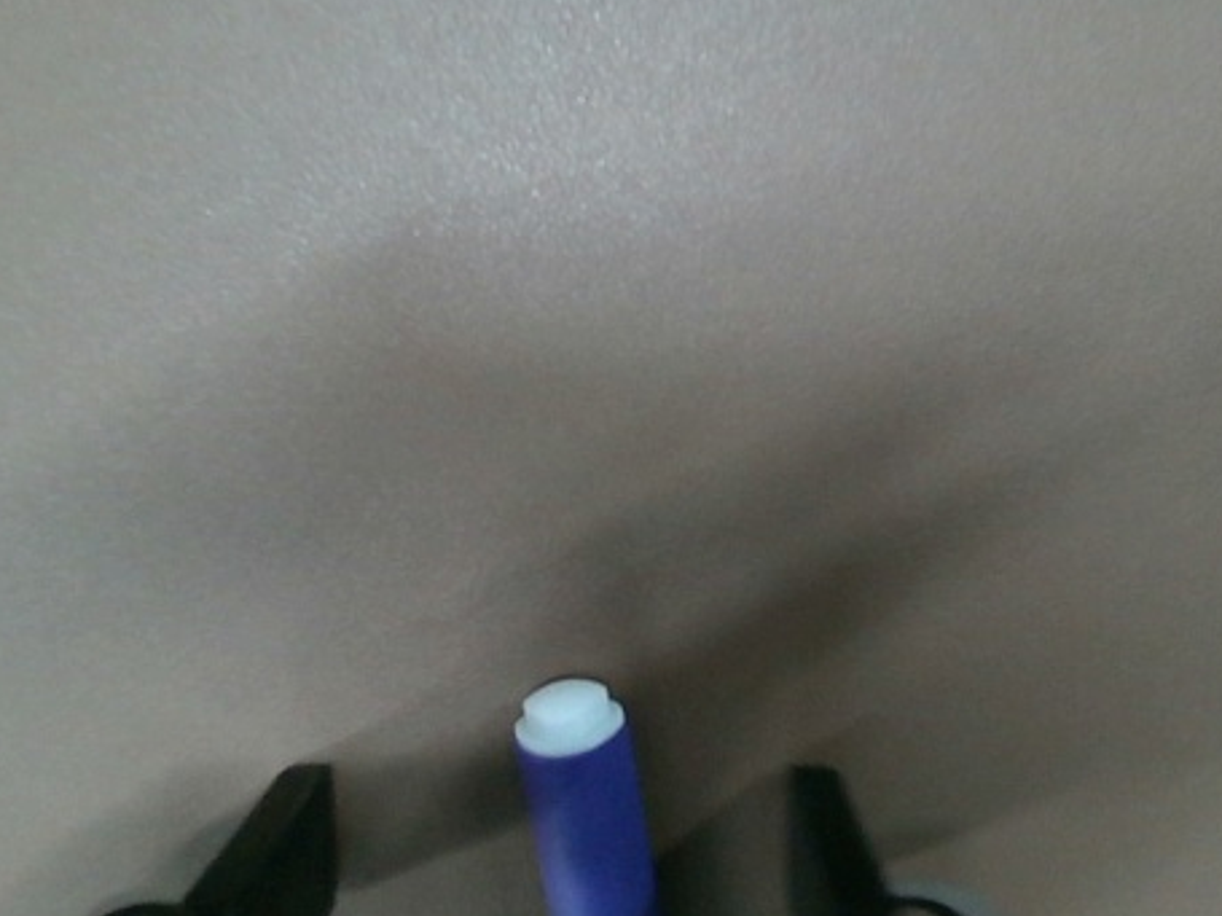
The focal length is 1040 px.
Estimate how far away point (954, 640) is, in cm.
14.6
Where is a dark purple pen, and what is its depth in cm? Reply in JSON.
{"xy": [594, 866], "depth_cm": 13.9}
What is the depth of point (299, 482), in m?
0.14
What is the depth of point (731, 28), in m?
0.14
